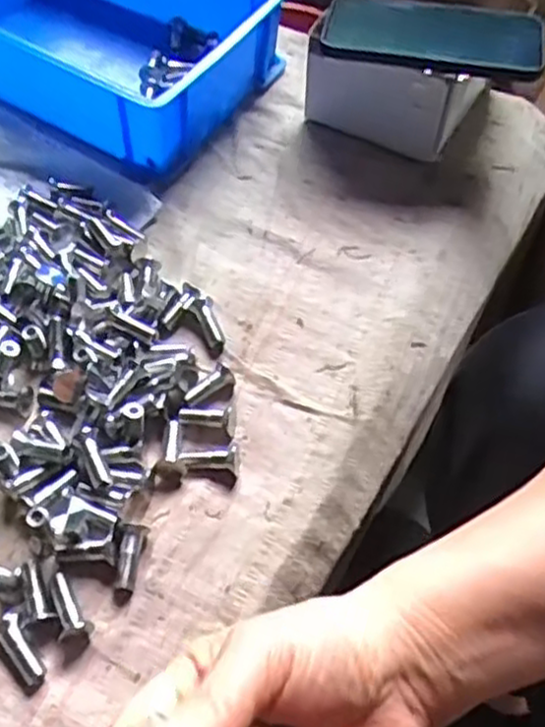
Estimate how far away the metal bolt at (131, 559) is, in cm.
41.3
